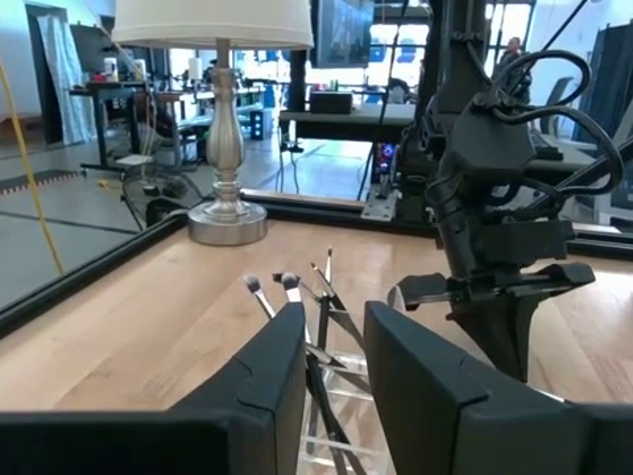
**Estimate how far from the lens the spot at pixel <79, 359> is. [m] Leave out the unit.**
0.364

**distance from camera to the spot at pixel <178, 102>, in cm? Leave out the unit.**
403.9

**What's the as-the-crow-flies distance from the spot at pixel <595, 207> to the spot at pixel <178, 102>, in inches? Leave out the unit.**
137.7

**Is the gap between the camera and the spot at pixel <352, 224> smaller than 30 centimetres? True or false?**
false

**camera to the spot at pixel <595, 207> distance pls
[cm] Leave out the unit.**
196.5

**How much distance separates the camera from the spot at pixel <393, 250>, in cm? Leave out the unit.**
65.1

